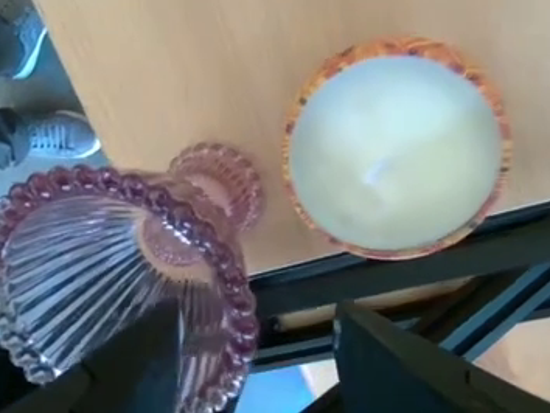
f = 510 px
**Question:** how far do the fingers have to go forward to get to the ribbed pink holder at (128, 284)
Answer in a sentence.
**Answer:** To be level with the ribbed pink holder at (128, 284), the gripper must still advance 2.6 cm.

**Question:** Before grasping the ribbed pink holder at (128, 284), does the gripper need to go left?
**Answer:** yes

